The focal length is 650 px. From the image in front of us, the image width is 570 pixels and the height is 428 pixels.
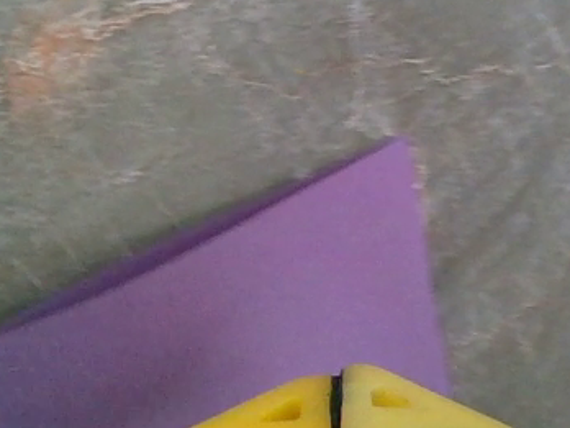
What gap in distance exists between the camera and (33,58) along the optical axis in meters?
0.092

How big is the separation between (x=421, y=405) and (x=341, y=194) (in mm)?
61

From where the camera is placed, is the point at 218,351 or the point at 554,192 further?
the point at 554,192

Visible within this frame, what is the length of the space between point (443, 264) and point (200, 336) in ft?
0.223

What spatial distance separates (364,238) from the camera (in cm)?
13.8

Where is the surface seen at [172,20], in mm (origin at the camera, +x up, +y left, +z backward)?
(32, 18, -105)

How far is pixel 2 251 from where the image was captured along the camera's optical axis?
9.4 cm

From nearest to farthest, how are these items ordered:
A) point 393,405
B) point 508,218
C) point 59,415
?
point 393,405
point 59,415
point 508,218

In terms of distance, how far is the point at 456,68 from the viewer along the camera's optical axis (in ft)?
0.498

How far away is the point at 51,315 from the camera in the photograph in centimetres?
9.9

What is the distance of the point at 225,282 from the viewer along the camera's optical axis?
4.62 inches

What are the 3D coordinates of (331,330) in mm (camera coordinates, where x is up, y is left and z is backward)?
(-24, -10, -136)

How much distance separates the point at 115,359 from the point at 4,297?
0.021m

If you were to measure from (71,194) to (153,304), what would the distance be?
0.075 feet

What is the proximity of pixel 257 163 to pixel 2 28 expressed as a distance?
4.7 cm

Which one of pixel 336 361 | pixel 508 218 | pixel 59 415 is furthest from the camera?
pixel 508 218

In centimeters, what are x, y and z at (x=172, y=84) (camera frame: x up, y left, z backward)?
(2.1, 1.8, -10.6)

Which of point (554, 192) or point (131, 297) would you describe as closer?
point (131, 297)

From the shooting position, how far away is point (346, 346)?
13.9cm

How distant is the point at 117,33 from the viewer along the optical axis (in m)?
0.099

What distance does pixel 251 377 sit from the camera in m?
0.124

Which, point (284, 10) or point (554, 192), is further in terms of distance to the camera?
point (554, 192)

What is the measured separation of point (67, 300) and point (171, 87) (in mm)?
37
